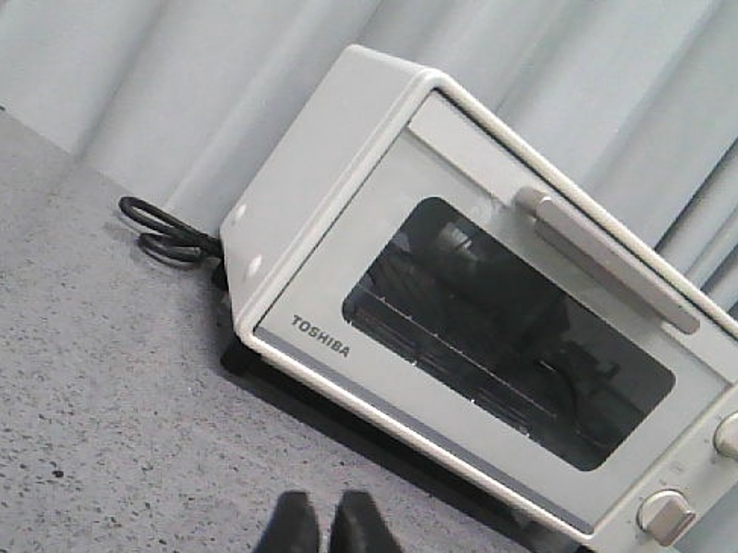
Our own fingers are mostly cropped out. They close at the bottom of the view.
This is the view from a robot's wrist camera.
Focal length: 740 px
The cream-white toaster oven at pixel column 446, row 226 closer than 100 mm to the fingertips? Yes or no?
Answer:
no
